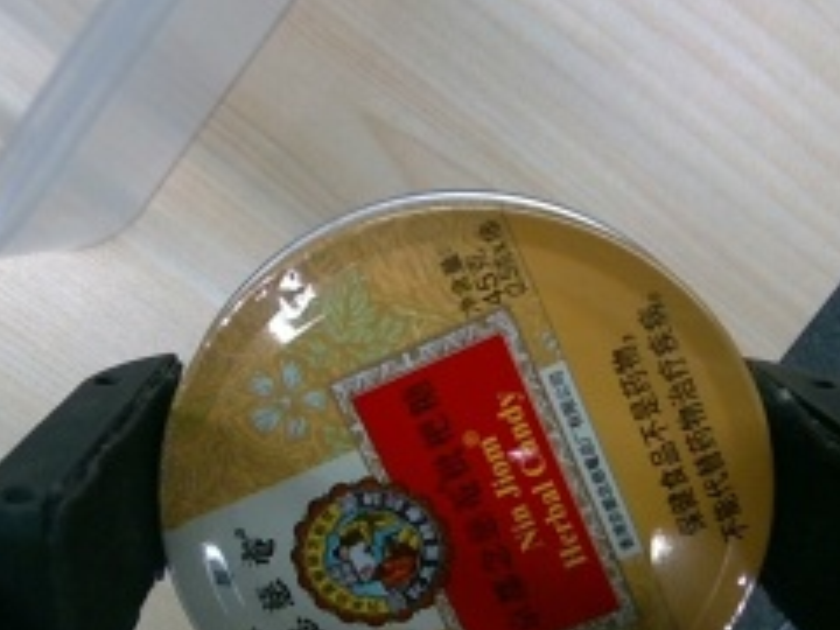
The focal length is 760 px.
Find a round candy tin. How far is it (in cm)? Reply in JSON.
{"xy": [467, 453], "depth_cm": 7.4}
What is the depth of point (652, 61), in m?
0.219
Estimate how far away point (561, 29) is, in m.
0.217
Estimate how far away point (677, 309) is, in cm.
7.1
